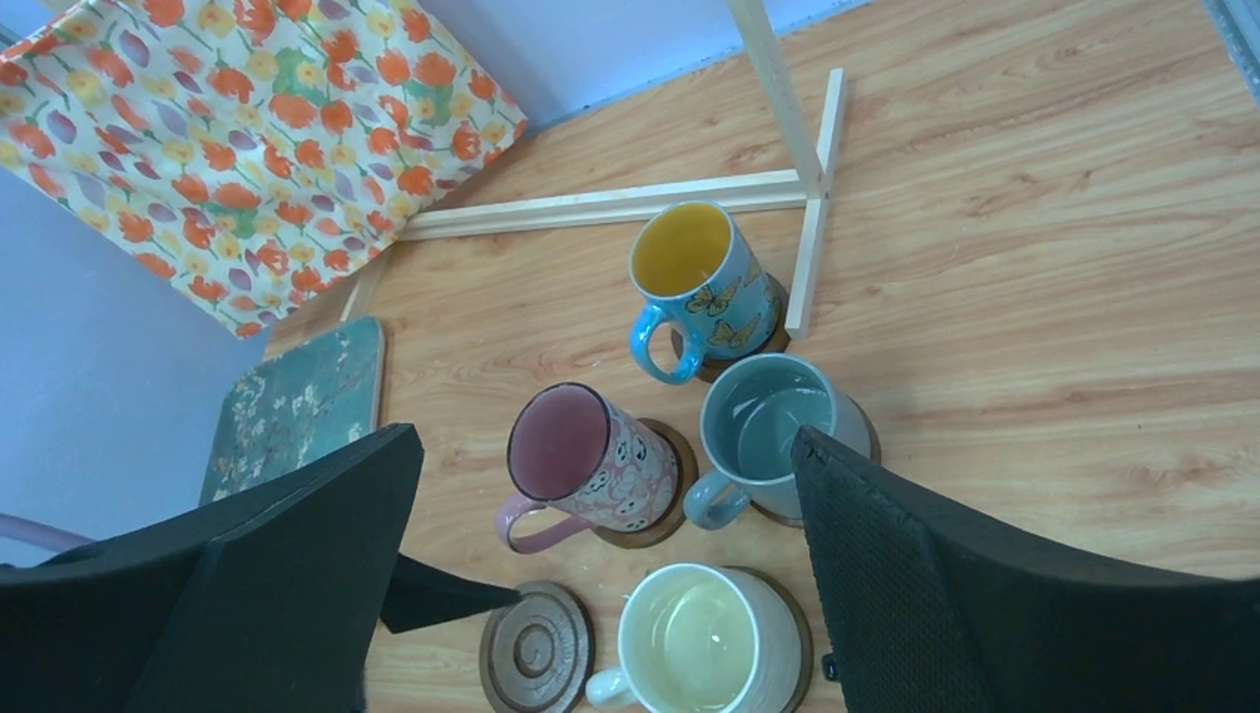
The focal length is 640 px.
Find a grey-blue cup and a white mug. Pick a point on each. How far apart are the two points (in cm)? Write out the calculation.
Grey-blue cup: at (771, 397), depth ~ 48.8 cm
White mug: at (706, 630), depth ~ 45.6 cm
Offset across the image ~ 17.3 cm
Depth offset = 48.8 - 45.6 = 3.2 cm
Straight-line distance = sqrt(offset across the image**2 + depth offset**2) = sqrt(17.3**2 + 3.2**2) = 17.6 cm
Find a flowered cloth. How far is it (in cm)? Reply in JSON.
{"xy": [242, 129], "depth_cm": 65.5}
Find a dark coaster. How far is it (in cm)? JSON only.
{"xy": [540, 635], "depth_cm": 52.7}
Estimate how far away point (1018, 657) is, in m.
0.062
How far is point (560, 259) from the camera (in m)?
0.708
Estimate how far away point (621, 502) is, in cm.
46.2
